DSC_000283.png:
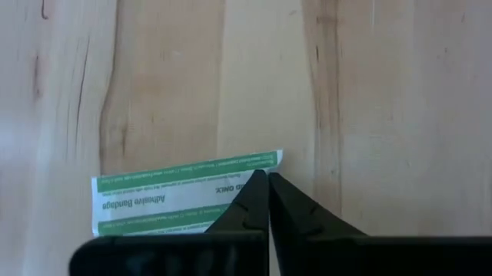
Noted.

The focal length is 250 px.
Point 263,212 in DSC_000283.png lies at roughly 70 mm from the camera.
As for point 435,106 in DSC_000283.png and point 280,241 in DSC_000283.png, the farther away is point 435,106 in DSC_000283.png.
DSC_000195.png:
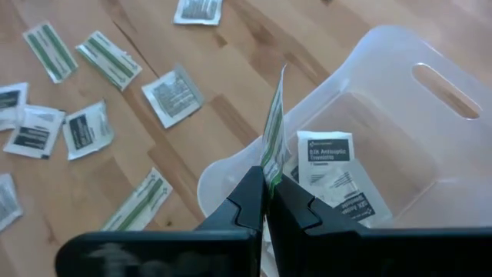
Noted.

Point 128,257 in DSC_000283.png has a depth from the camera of 36 mm.
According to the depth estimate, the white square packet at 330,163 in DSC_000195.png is 224 mm from the camera.
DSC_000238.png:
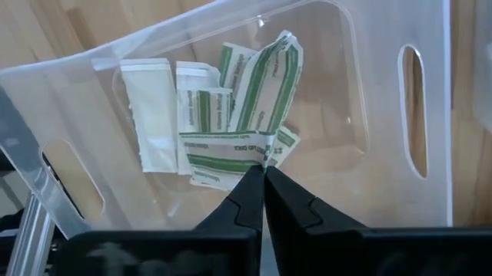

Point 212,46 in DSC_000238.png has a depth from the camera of 163 mm.
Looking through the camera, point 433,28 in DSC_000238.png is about 137 mm away.
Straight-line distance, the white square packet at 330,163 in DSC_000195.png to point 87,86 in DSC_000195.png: 276 mm.
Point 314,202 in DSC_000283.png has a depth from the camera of 77 mm.
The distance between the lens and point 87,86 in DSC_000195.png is 285 mm.
